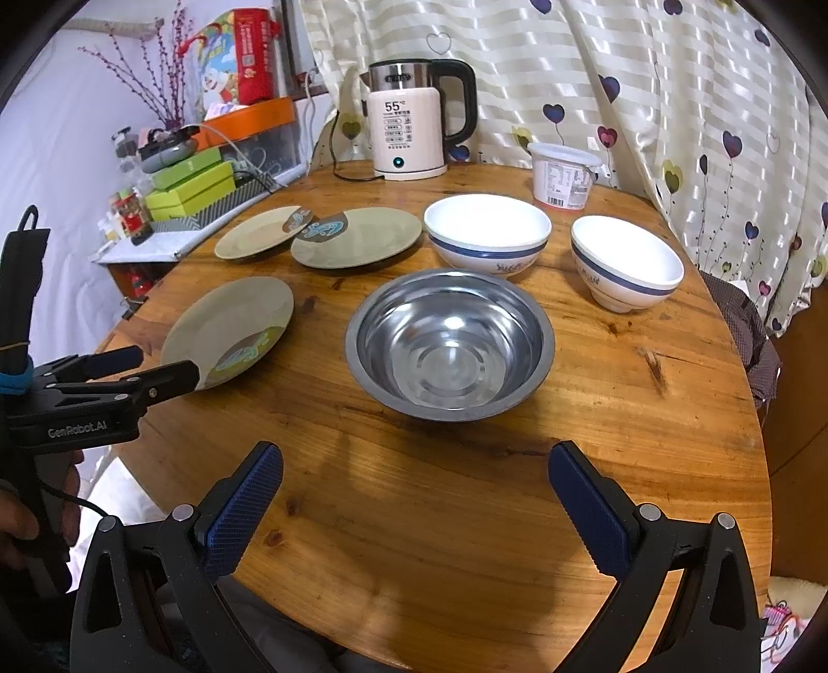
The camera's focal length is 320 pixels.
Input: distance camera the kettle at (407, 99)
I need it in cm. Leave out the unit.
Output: 41.2
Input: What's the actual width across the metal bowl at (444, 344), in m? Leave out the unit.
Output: 0.127
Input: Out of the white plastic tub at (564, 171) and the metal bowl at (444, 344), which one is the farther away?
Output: white plastic tub
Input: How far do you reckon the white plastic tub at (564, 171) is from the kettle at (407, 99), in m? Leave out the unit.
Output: 0.288
